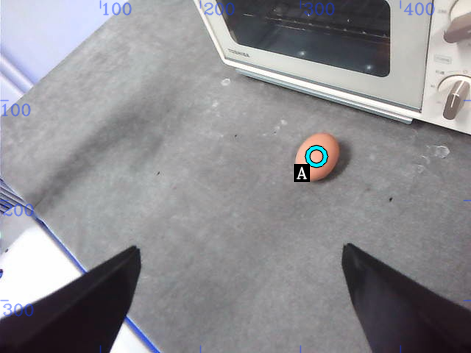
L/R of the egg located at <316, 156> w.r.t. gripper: Right.
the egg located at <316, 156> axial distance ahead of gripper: 23.5 cm.
